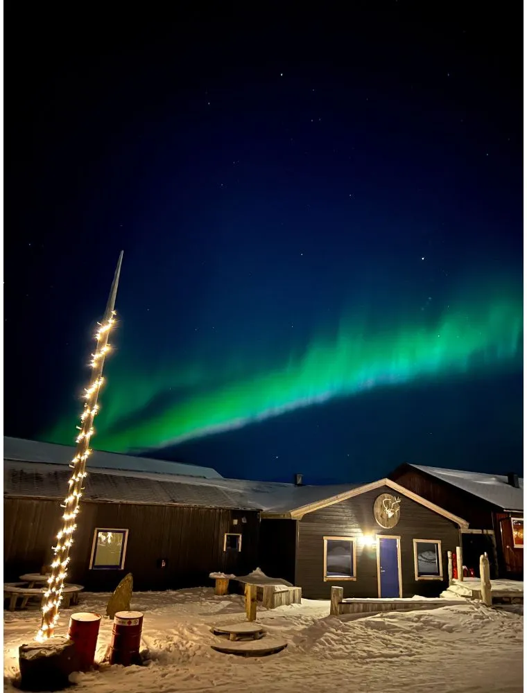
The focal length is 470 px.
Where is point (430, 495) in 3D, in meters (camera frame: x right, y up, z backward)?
(11.97, -10.64, -33.44)

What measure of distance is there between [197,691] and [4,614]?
25.6 feet

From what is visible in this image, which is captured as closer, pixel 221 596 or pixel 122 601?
pixel 122 601

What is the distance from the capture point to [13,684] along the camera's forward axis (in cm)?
773

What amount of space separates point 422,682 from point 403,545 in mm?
11400

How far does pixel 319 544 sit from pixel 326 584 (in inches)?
57.9

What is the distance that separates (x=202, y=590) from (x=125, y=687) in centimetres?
1115

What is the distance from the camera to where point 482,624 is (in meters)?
13.7

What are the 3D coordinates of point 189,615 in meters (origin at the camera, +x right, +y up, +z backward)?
(-2.18, -7.94, -13.82)

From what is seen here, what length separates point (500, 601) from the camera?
17844 mm

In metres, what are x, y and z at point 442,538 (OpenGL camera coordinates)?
(7.75, -8.32, -20.30)

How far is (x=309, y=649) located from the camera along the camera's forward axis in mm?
10602

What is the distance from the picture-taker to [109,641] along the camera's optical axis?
1020cm

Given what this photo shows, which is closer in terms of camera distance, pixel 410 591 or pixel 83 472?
pixel 83 472

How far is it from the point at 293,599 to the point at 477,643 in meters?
6.22

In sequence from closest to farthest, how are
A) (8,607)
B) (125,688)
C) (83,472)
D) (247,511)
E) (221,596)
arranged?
(125,688)
(83,472)
(8,607)
(221,596)
(247,511)

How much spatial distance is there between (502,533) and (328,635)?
20277mm

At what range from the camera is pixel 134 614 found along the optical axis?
9438 mm

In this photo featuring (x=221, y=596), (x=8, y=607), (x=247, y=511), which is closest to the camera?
(x=8, y=607)

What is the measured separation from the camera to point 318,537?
18.3 metres

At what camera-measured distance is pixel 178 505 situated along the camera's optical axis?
19.1 m

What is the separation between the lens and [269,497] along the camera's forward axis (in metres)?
23.7

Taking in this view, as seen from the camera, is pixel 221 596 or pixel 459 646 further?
pixel 221 596
